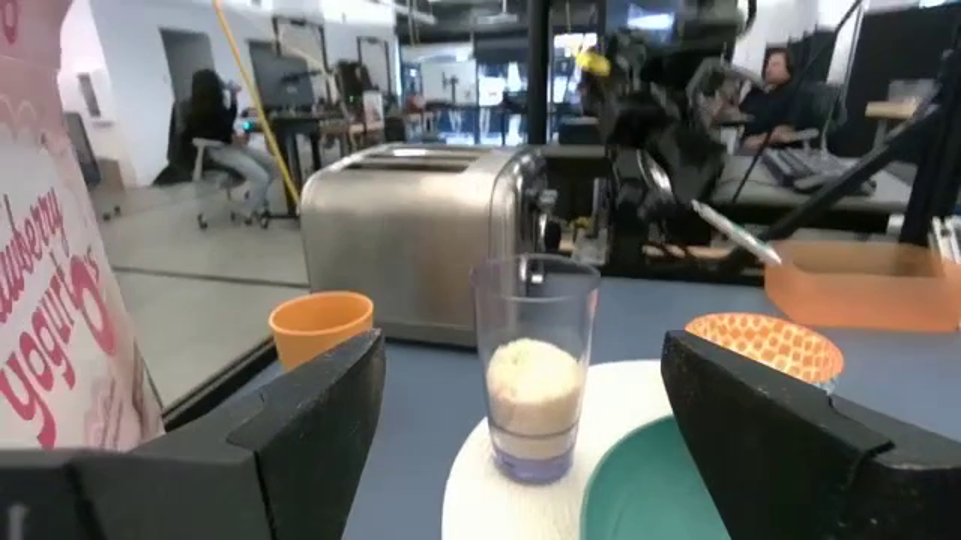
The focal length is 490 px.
Q: how much further forward from fingertips to the pink cereal box at column 54, row 257
Reply in plain English.
A: About 70 millimeters.
Q: how much to nudge the hand left or right for the pink cereal box at column 54, row 257
Reply in plain English.
A: It's 167 millimeters left.
